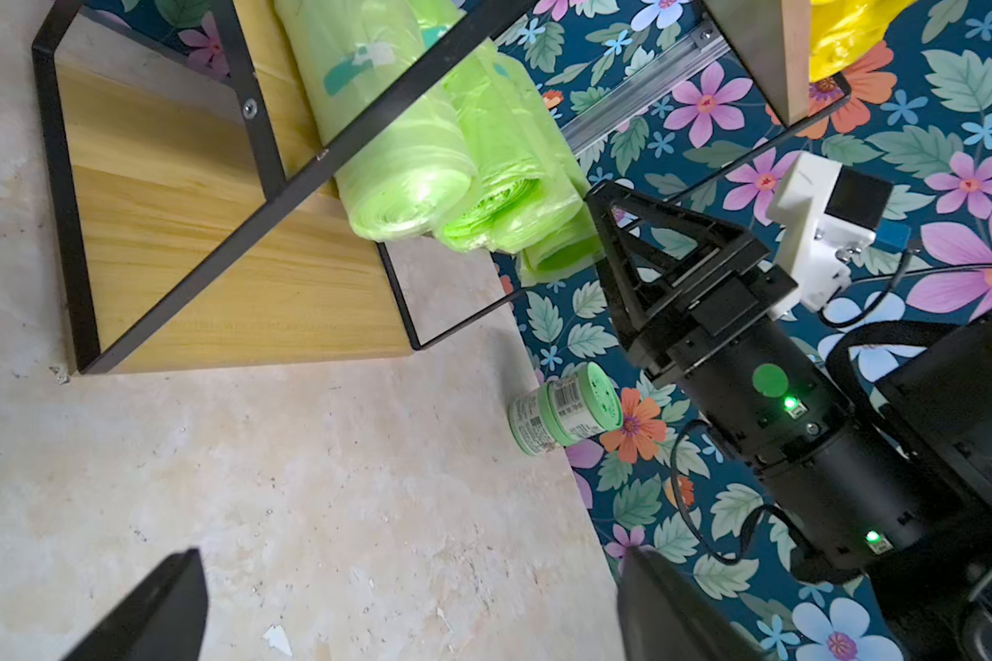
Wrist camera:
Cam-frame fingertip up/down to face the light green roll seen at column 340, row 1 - Up
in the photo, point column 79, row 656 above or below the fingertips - Below
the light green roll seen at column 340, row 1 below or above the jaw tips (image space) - Above
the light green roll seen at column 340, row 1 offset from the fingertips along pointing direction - 6.5 inches
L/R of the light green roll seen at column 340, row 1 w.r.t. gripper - Left
